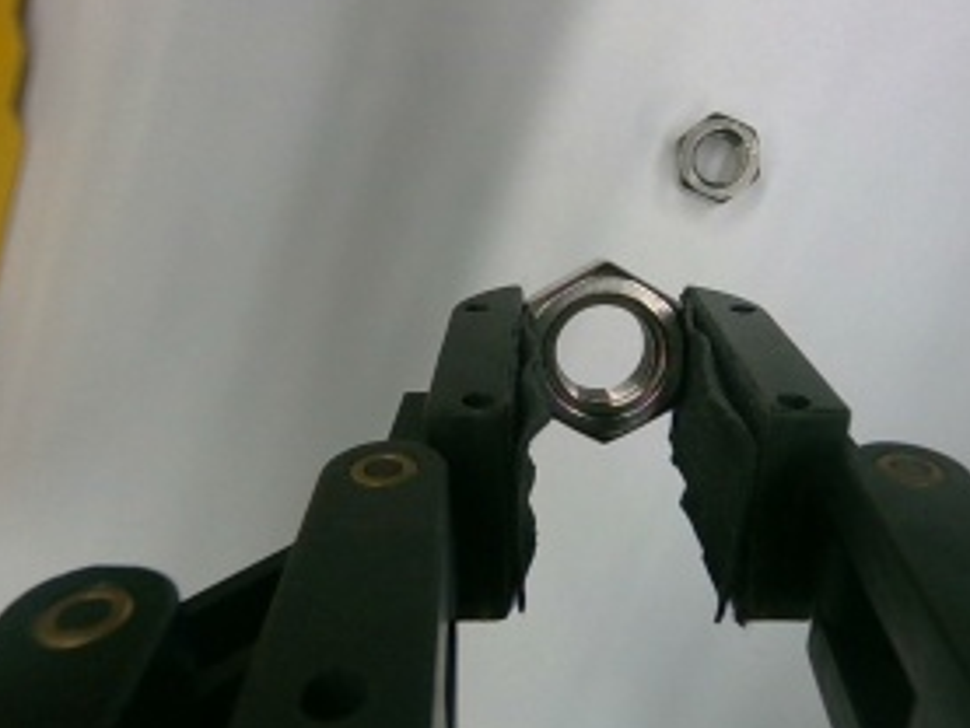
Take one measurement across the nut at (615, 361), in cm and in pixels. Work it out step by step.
True size ≈ 2.5 cm
Edge pixels: (592, 264), (631, 427)
Size in pixels = √((631 − 592)² + (427 − 264)²) = 168 px
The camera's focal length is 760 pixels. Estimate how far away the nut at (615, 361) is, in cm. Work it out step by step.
Depth = focal length × true size / size in pixels = 760 × 2.5 / 168 = 11.3 cm
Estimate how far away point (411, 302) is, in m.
0.227
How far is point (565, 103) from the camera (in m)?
0.214
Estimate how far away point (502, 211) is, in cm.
22.1
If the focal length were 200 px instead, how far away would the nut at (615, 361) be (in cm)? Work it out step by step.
Depth = focal length × true size / size in pixels = 200 × 2.5 / 168 = 3.0 cm
